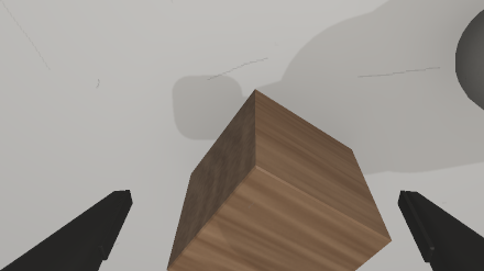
how much to move the arm left or right and up or down so it lines up with the surface at (123, 69)
Report lengths in cm.

5.2 cm left; 2.5 cm up

How far left/right must the TCP travel to sit in line with the block? Report lengths in cm.

0.3 cm right

Distance the end effector must still advance to draw level with the surface at (123, 69)? Report lengths in cm.

3.9 cm

